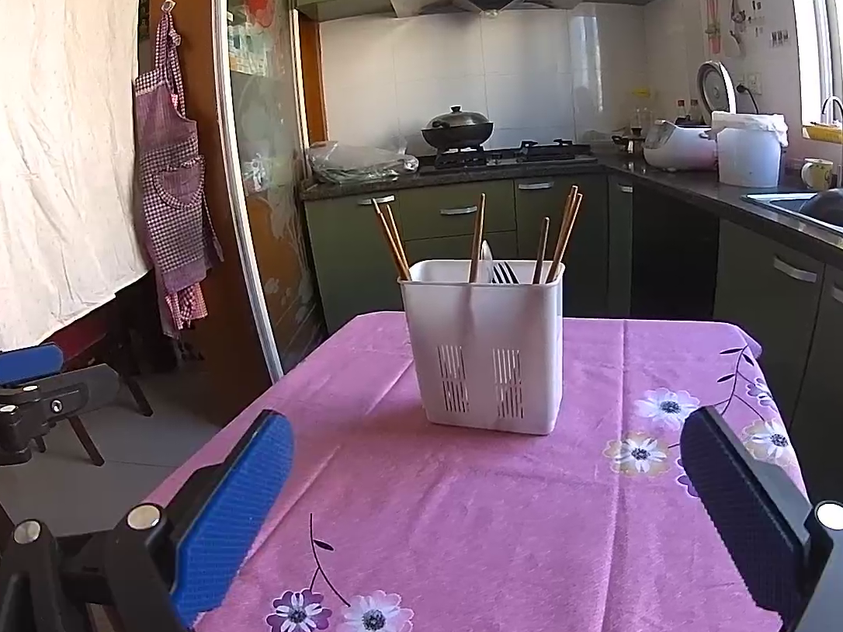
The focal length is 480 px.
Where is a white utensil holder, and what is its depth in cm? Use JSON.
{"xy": [487, 345], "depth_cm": 42.0}
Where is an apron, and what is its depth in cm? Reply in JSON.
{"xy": [176, 230], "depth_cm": 123.8}
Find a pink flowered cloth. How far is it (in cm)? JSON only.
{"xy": [444, 601], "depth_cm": 27.4}
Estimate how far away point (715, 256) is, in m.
1.131
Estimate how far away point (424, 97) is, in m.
2.275
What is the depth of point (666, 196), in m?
1.387
